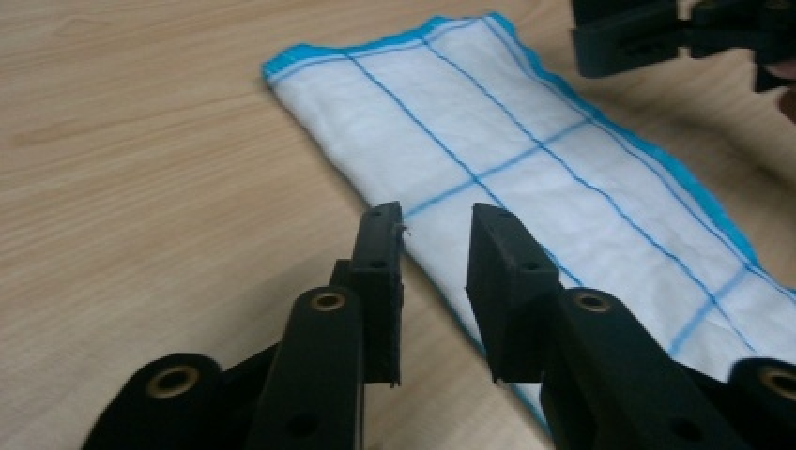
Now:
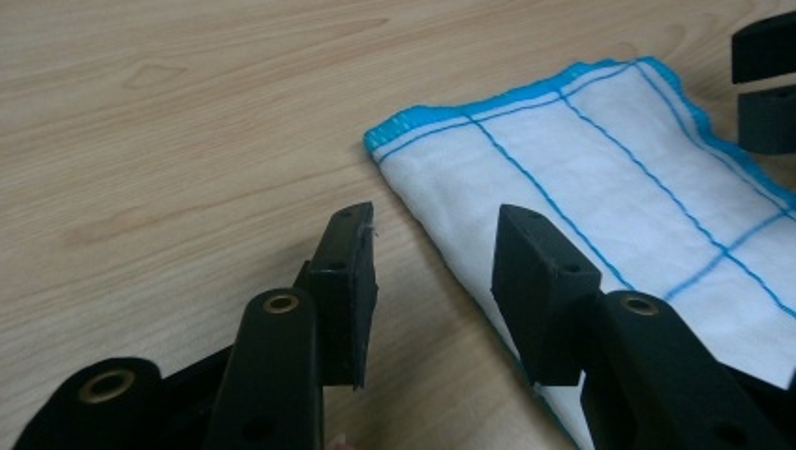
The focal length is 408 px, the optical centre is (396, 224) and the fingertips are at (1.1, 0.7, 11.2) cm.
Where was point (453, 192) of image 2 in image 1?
[332, 106]
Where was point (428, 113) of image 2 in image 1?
[312, 50]
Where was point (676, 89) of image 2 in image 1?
[512, 34]
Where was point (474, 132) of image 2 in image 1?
[349, 64]
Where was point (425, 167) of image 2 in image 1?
[308, 88]
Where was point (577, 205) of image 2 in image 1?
[430, 114]
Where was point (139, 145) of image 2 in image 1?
[72, 77]
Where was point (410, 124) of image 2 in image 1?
[296, 57]
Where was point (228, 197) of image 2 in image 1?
[150, 114]
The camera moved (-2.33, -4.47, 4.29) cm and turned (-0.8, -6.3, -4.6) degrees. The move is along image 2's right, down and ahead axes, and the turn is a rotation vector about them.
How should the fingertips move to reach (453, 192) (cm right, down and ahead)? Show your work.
In image 1: (332, 106)
Lens distortion: small
Corrected for the turn = (332, 106) rotated by (0.8, 6.3, 4.6) degrees = (387, 98)
Parallax in y = 98 - 192 = -94 px
Pixels from centre = 98 - 224 = -126 px
Depth = (focal length · move down - pixels from centre · move ahead) / parallax = (408 · (-4.47) - (-126) · 4.29) / (-94) = (-1823.76 - (-540.54)) / (-94) = -1283.22 / (-94) = 13.7 cm
Right of the camera = (x - centre x) · depth / focal length = (453 - 396) · 13.7 / 408 = 1.9 cm
Down from the camera = (y - centre y) · depth / focal length = (192 - 224) · 13.7 / 408 = -1.1 cm
From the fingertips = (right, down, depth) - fingertips = (1.9, -1.1, 13.7) - (1.1, 0.7, 11.2) = (0.8, -1.8, 2.5) cm
Between the fingers? no
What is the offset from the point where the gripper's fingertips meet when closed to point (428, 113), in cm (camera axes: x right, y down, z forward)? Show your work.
In image 1: (312, 50)
Lens distortion: small
Corrected for the turn = (312, 50) rotated by (0.8, 6.3, 4.6) degrees = (372, 41)
Parallax in y = 41 - 113 = -72 px
Pixels from centre = 41 - 224 = -183 px
Depth = (focal length · move down - pixels from centre · move ahead) / parallax = (408 · (-4.47) - (-183) · 4.29) / (-72) = (-1823.76 - (-785.07)) / (-72) = -1038.69 / (-72) = 14.4 cm
Right of the camera = (x - centre x) · depth / focal length = (428 - 396) · 14.4 / 408 = 1.1 cm
Down from the camera = (y - centre y) · depth / focal length = (113 - 224) · 14.4 / 408 = -3.9 cm
From the fingertips = (right, down, depth) - fingertips = (1.1, -3.9, 14.4) - (1.1, 0.7, 11.2) = (0.0, -4.6, 3.2) cm
Between the fingers? no
